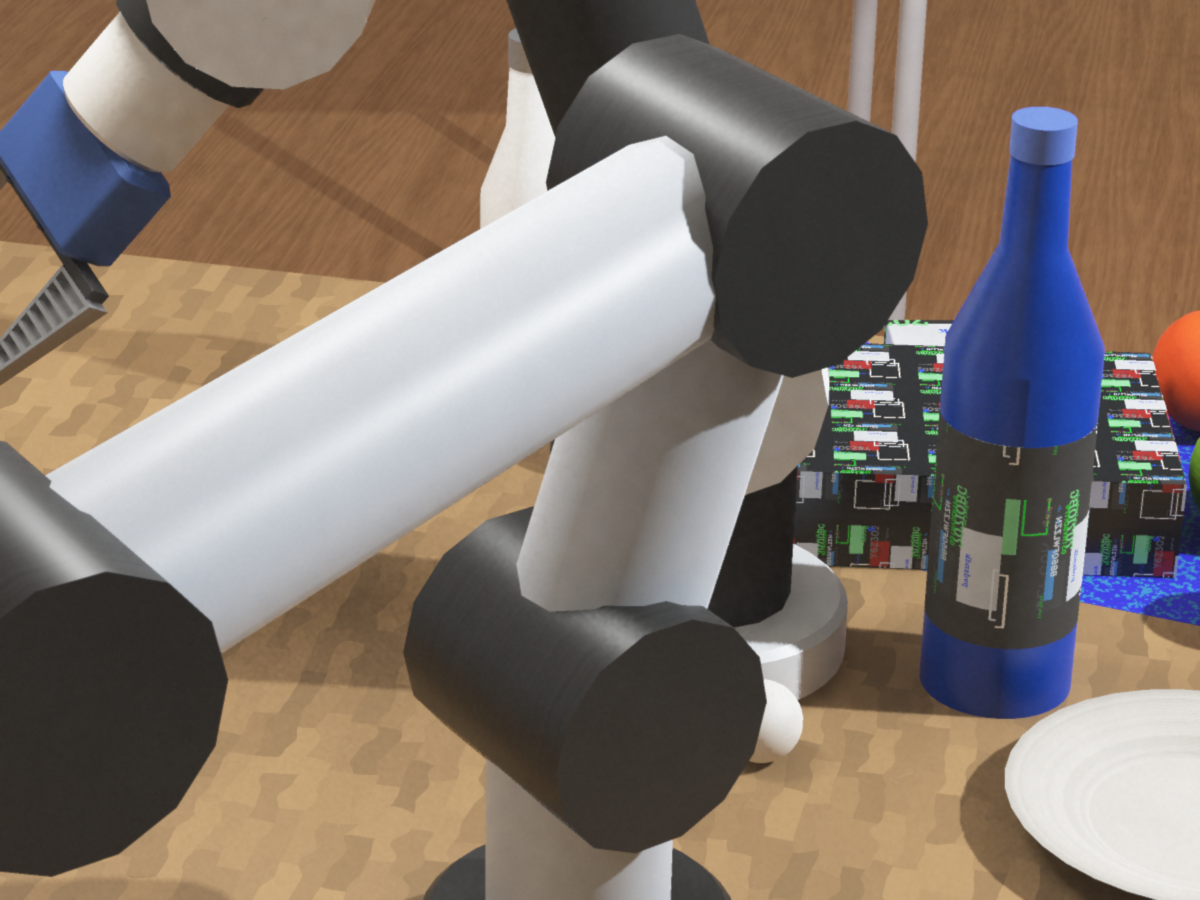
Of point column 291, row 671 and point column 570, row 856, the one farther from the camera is point column 291, row 671.
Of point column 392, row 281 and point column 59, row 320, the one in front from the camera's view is point column 392, row 281.
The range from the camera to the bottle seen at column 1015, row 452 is 1.53 m.
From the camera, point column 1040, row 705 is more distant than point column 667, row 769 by 0.30 m.
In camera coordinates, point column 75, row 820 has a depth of 1.00 m.
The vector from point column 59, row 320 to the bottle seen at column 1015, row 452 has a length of 0.46 m.
